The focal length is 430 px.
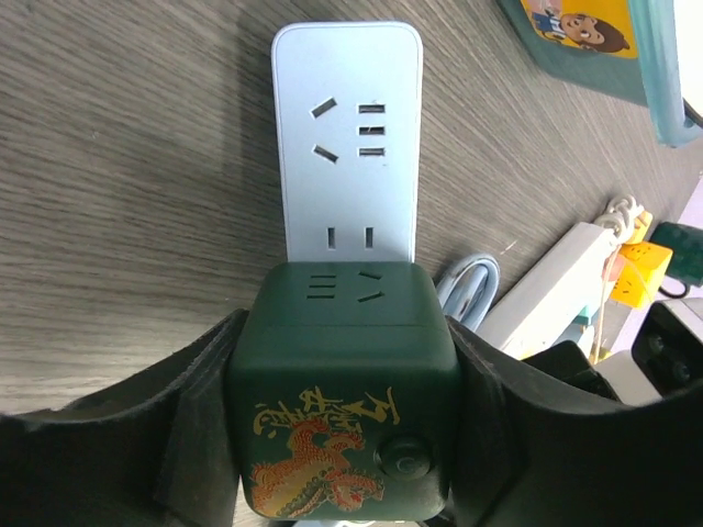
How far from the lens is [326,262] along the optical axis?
13.9 cm

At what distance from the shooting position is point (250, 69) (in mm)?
139

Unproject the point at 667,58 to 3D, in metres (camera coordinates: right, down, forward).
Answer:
(0.114, -0.075, 0.154)

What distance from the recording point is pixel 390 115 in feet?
0.406

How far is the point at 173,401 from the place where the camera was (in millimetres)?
71

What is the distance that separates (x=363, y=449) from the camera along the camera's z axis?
0.328 feet

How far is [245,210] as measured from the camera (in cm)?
15.9

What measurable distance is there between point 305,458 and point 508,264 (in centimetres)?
28.0

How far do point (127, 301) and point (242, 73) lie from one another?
0.273 ft

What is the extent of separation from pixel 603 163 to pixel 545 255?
0.116 metres

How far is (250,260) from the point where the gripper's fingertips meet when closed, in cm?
4.6

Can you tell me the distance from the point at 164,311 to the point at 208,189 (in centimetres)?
4.6

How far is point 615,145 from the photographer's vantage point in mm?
410

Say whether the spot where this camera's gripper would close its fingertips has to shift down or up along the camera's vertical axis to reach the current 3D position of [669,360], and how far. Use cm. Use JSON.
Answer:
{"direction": "down", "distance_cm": 2.8}

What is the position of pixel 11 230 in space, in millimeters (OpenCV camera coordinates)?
(-90, -9, 112)

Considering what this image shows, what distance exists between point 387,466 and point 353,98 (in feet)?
0.318

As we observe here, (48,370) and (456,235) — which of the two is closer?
(48,370)

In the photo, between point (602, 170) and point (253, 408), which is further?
point (602, 170)

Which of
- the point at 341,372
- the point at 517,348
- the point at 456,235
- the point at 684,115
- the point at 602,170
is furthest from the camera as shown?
the point at 602,170

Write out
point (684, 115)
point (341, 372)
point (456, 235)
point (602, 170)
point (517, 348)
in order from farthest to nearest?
point (602, 170) → point (517, 348) → point (456, 235) → point (684, 115) → point (341, 372)

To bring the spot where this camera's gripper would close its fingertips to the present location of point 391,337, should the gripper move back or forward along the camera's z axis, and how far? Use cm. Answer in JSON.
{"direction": "back", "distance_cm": 4.9}

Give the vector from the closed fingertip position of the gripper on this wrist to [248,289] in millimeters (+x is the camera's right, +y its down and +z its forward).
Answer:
(-39, -9, 25)

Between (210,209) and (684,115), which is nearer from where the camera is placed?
(210,209)

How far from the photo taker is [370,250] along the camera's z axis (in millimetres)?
138

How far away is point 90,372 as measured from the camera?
0.141 meters

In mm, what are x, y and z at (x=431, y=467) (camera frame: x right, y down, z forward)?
(19, 48, 102)

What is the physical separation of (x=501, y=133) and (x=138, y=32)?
0.679 feet
